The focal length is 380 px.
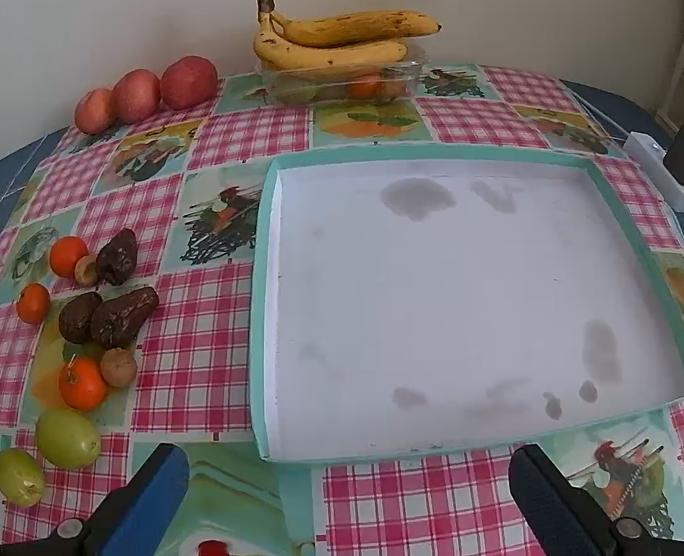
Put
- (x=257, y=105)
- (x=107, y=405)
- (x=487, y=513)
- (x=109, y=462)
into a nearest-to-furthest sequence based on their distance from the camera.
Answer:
(x=487, y=513) → (x=109, y=462) → (x=107, y=405) → (x=257, y=105)

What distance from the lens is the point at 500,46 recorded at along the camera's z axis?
47.0 centimetres

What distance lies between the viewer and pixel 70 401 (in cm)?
19.1

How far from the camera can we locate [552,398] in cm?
19.8

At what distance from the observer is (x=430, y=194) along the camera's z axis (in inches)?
11.96

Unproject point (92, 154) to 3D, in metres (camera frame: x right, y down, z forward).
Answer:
(-0.327, -0.179, 0.407)

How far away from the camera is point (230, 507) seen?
17.2cm

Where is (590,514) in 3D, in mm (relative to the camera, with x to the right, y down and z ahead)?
(55, 49, 57)

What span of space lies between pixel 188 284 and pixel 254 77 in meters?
0.372

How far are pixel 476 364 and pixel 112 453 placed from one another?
0.238 m

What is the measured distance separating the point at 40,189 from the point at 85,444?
398 mm

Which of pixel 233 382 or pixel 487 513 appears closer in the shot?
pixel 487 513

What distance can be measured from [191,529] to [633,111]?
783mm

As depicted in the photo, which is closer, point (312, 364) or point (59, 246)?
point (312, 364)

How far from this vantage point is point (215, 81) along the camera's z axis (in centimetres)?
45.0

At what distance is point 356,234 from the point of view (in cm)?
28.0

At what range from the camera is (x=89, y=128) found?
43.7 centimetres

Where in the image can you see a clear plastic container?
[342,84]
